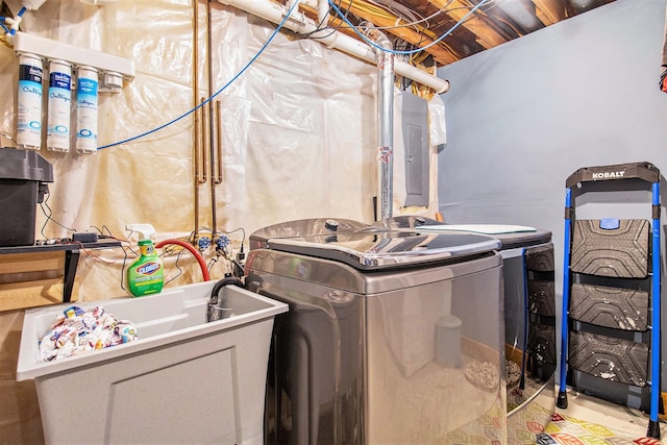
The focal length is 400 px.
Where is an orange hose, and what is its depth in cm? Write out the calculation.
Position in the image: (191, 251)
Opposite edges: (163, 240), (210, 274)
Apparent size = √((210 − 163)² + (274 − 240)²) = 58 px
Actual size ≈ 21.8 cm
Depth = focal length × actual size / apparent size = 400 × 21.8 / 58 = 150.3 cm
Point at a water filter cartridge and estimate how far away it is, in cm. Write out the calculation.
Position in the image: (29, 102)
Opposite edges: (29, 54), (29, 149)
Apparent size = 149 − 54 = 95 px
Actual size ≈ 29.0 cm
Depth = focal length × actual size / apparent size = 400 × 29.0 / 95 = 122.1 cm
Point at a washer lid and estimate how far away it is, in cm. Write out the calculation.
Position in the image: (388, 248)
Opposite edges: (269, 248), (498, 246)
Apparent size = √((498 − 269)² + (248 − 246)²) = 229 px
Actual size ≈ 69.6 cm
Depth = focal length × actual size / apparent size = 400 × 69.6 / 229 = 121.6 cm
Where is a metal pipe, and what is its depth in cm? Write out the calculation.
Position in the image: (384, 121)
Opposite edges: (379, 31), (386, 217)
Apparent size = √((386 − 379)² + (217 − 31)²) = 186 px
Actual size ≈ 101.1 cm
Depth = focal length × actual size / apparent size = 400 × 101.1 / 186 = 217.4 cm
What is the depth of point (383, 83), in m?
2.19
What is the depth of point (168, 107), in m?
1.57
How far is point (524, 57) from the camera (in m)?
2.44
